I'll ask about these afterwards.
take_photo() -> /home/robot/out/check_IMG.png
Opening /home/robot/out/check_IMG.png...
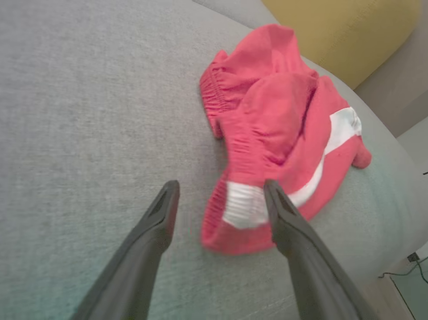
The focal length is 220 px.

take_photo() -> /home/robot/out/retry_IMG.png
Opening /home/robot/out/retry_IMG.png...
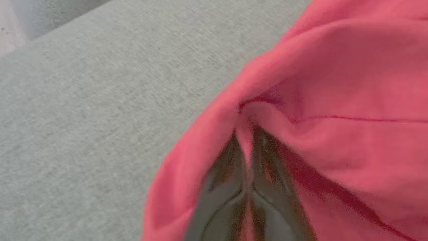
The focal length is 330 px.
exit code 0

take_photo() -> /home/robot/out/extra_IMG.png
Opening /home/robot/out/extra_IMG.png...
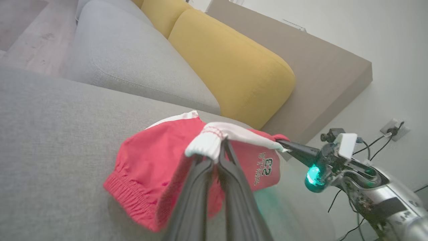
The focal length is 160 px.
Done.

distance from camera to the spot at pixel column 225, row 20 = 142.7cm.
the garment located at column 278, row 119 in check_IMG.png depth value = 15.6cm.
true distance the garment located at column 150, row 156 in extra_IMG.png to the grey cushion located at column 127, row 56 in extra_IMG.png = 48.4cm.
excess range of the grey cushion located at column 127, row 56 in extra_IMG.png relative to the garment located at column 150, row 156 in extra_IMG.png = 32.9cm.
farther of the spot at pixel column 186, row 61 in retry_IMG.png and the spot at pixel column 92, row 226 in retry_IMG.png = The spot at pixel column 186, row 61 in retry_IMG.png.
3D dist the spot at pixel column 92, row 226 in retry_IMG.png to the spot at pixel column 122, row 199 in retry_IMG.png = 1.5cm.
